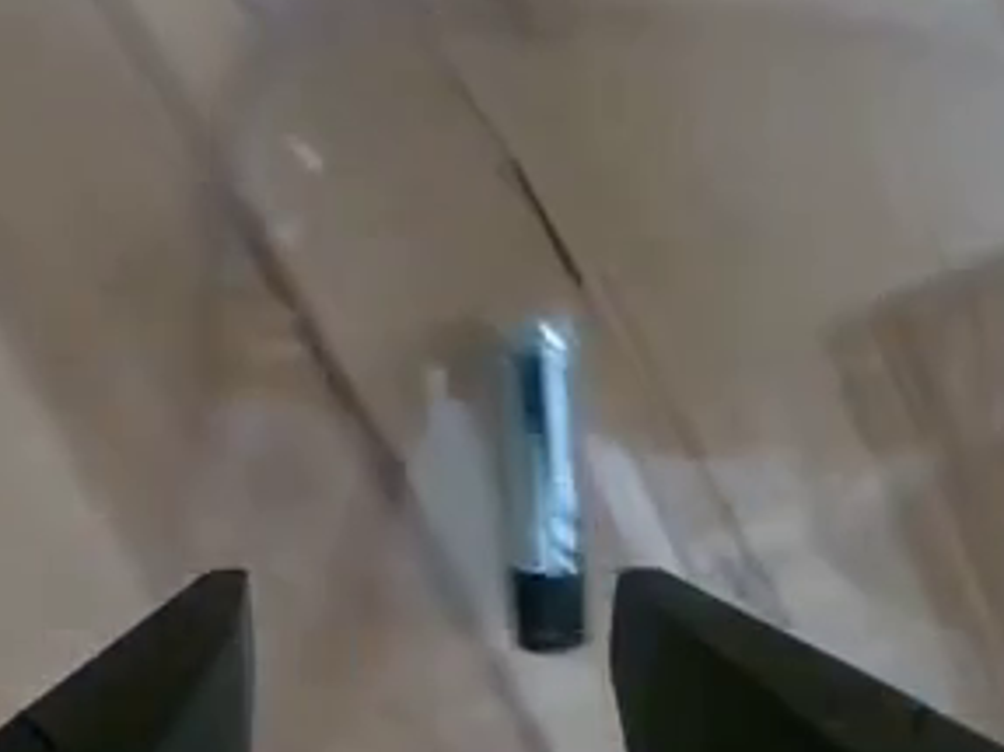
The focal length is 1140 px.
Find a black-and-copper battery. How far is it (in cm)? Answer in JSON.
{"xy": [543, 344], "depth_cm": 15.0}
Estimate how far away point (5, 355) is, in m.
0.163
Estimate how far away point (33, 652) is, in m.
0.177
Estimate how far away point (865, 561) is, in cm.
15.3
